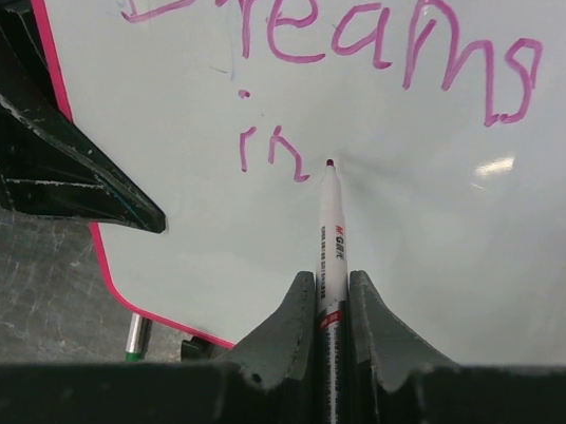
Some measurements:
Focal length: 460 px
(1) From this vantage point, how far off is the spot at (127, 149)?
A: 242 mm B: 362 mm
Solution: A
(2) From this vantage point, how far off is the marker at (332, 227)?
A: 153 mm B: 318 mm
Solution: A
(3) From this vantage point, how far off is the spot at (417, 204)?
A: 363 mm B: 193 mm C: 103 mm D: 55 mm
Solution: B
(4) From this vantage point, how far off is the spot at (565, 213)?
A: 504 mm B: 292 mm C: 869 mm D: 169 mm
Solution: D
(5) From this vantage point, how far off is the spot at (214, 301)?
A: 131 mm B: 289 mm
Solution: B
(6) From this vantage point, how far off is the spot at (504, 338)?
A: 101 mm B: 317 mm C: 147 mm D: 216 mm
Solution: D
(7) In this picture, how far from the camera is the spot at (553, 262)?
A: 781 mm B: 88 mm C: 183 mm D: 378 mm
Solution: C
